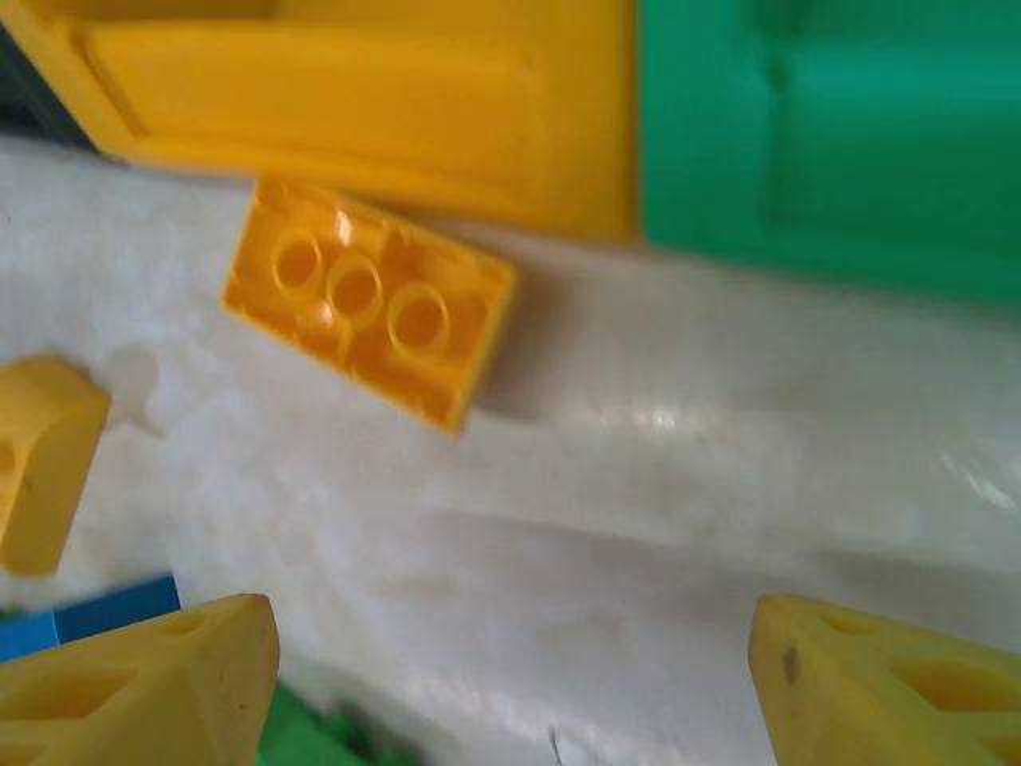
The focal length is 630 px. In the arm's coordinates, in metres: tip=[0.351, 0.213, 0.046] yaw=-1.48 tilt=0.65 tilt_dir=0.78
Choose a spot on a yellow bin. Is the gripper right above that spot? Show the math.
Yellow bin: at (466, 107)
Going straight down, the gripper lands at: (590, 572)
Offset right in the picture: about -0.002 m
Offset up in the picture: about 0.075 m
Picture right, in the arm's axes = (cos(yaw), sin(yaw)) = (cos(-1.48), sin(-1.48)) = (0.091, -0.996)
Picture up, in the arm's axes = (-sin(yaw), cos(yaw)) = (0.996, 0.091)
Move = offset right * picture right + offset up * picture up = -0.002 * (0.091, -0.996) + 0.075 * (0.996, 0.091) = (0.075, 0.009) m
Target = tip + move = (0.351, 0.213) + (0.075, 0.009) = (0.426, 0.222) m
Length of the move = sqrt(0.075^2 + 0.009^2) = 0.076 m
Lined up (within 0.02 m)? 0.076 >= 0.02, so no
